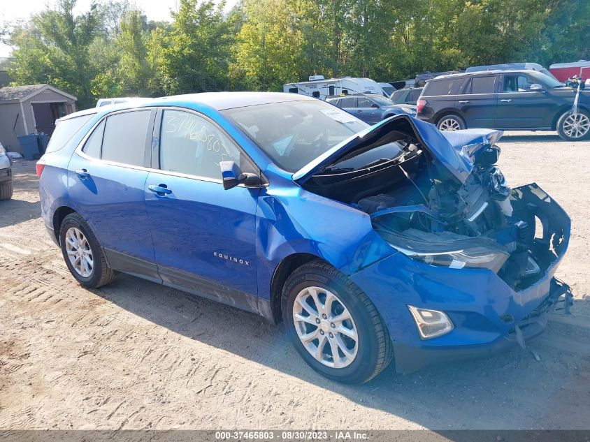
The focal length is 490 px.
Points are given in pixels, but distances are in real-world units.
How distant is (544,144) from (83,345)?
1214cm

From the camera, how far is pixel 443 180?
3.41 metres

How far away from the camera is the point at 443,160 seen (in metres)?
3.22

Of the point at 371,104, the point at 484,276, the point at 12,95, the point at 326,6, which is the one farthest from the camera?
the point at 326,6

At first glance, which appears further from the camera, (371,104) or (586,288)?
(371,104)

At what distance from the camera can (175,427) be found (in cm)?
299

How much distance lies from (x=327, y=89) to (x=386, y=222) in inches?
913

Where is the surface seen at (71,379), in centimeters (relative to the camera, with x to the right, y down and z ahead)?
(-162, 115, 359)

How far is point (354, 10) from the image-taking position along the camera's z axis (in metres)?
32.8

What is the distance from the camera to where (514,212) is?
3966 millimetres

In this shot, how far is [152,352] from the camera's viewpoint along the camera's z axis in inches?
152

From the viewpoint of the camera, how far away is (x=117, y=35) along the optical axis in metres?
38.5

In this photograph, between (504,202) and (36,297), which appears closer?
(504,202)

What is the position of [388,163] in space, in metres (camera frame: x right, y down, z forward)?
(0.69, -0.43, 3.67)

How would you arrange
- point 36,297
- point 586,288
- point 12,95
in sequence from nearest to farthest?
point 586,288, point 36,297, point 12,95

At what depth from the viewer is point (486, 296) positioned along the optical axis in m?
2.76

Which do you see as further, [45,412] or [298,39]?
[298,39]

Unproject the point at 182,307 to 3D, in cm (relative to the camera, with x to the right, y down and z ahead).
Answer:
(-104, 80, 457)

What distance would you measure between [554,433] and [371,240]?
1419 millimetres

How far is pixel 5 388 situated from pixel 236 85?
3264 cm

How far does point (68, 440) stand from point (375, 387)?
1.90 metres

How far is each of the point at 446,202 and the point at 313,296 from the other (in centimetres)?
108

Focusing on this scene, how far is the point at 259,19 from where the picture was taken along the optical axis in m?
35.3
